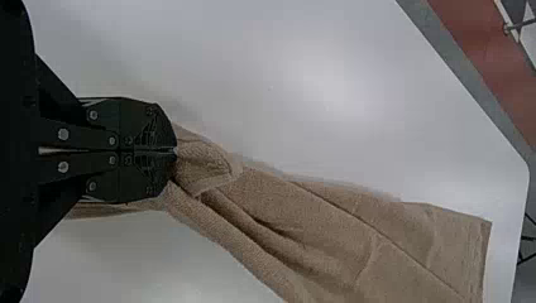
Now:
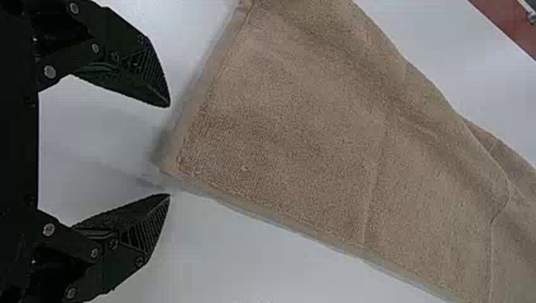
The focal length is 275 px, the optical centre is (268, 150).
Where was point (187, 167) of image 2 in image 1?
moved
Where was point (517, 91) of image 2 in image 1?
[437, 110]
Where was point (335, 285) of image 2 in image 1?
[216, 266]
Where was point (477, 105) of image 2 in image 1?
[393, 120]
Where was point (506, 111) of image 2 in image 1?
[421, 128]
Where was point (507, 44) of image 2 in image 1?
[439, 66]
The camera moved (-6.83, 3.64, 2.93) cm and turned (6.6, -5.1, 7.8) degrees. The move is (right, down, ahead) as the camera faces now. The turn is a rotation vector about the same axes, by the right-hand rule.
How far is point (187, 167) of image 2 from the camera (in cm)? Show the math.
In image 1: it moved, so can't triangulate
Estimated depth ≈ 19.8 cm
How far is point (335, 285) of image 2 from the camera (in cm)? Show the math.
In image 1: (216, 266)
Lens distortion: small
With the camera's turn undone = (216, 266) rotated by (-6.6, 5.1, -7.8) degrees = (258, 309)
Disparity in x = 258 − 335 = -77 px
Pixels from centre = 258 − 268 = -10 px
Depth = (focal length × move right − pixels from centre × move ahead) ÷ disparity = (275 × (-6.83) − (-10) × 2.93) ÷ (-77) = (-1878.25 − (-29.3)) ÷ (-77) = -1848.95 ÷ (-77) = 24.0 cm
